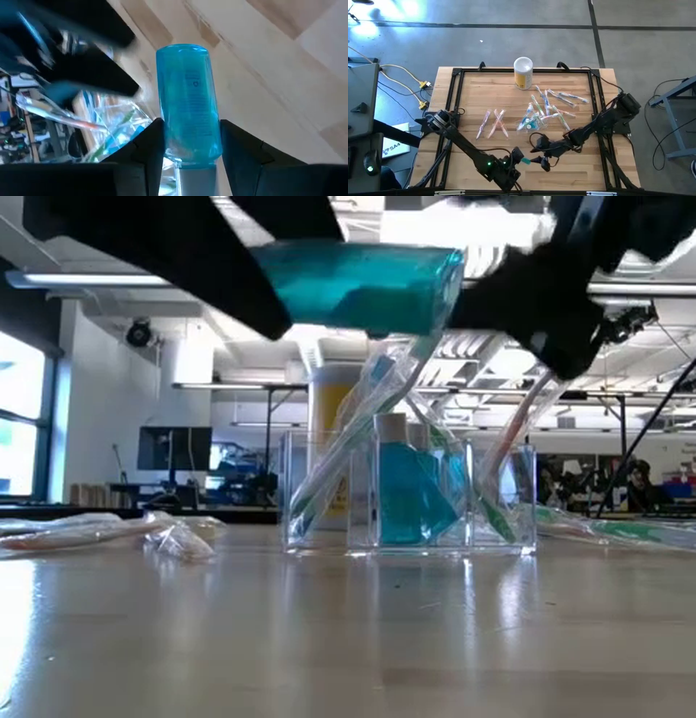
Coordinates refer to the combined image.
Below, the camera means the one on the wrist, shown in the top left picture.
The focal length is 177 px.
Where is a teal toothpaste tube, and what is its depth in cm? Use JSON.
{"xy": [188, 103], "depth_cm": 10.1}
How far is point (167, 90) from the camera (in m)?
0.104
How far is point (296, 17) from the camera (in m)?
0.148
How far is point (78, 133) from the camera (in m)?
0.650
